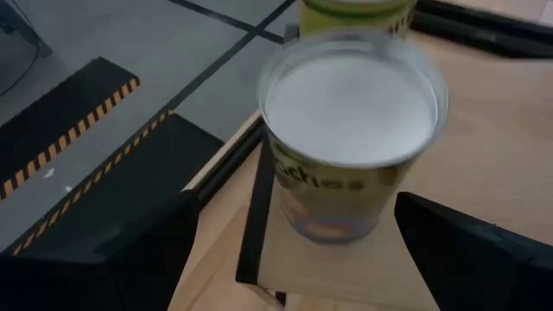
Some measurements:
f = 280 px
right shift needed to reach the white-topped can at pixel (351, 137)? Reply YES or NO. YES
